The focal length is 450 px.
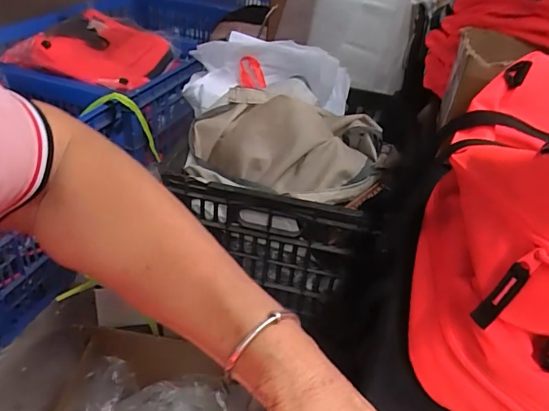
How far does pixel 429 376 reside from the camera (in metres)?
0.335

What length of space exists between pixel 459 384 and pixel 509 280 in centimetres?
9.5

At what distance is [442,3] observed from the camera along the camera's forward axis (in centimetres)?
106.2

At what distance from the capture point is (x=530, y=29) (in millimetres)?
673

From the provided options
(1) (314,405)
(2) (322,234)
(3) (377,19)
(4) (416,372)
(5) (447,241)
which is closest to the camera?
(1) (314,405)

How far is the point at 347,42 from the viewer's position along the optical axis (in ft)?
3.373

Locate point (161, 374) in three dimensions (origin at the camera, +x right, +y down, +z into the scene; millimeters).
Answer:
(-236, 352, 947)

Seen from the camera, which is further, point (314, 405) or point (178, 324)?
point (178, 324)

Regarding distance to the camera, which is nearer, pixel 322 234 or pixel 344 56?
pixel 322 234

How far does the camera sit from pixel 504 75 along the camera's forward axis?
1.509 ft

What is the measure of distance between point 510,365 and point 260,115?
50.0 centimetres

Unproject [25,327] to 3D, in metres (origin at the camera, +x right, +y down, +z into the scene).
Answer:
(-0.694, 0.341, 1.266)

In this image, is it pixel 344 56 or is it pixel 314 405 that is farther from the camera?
pixel 344 56

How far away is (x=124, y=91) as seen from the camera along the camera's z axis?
1394 mm

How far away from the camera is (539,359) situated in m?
0.291

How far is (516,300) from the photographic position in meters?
0.266

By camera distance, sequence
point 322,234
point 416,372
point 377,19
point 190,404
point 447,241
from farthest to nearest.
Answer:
point 377,19 → point 190,404 → point 322,234 → point 447,241 → point 416,372

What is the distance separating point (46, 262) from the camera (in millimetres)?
1210

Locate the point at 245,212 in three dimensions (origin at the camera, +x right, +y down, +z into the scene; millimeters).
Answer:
(-42, 10, 646)

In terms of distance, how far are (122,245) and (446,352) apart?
0.234 metres

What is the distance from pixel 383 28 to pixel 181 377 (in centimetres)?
85.9

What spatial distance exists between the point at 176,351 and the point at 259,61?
57.1cm

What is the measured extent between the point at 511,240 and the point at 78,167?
0.270 m
